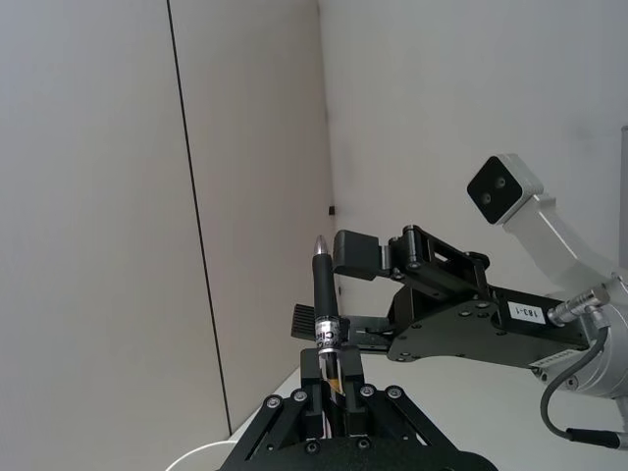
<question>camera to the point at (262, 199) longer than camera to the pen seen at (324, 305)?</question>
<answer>yes</answer>
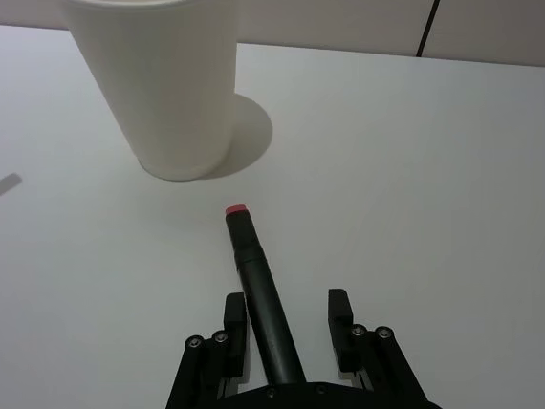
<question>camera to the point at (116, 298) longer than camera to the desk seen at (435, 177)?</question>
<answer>no</answer>
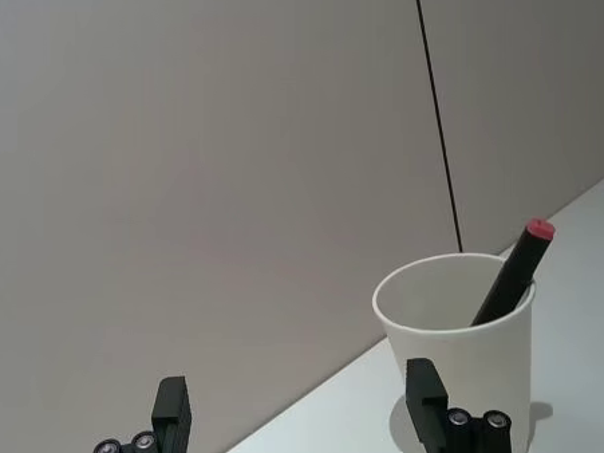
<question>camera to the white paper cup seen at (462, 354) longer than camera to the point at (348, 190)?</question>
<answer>no</answer>
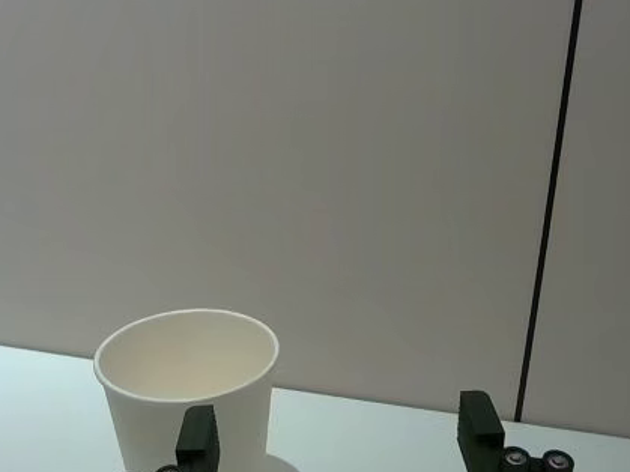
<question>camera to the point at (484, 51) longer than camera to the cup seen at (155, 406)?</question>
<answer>yes</answer>
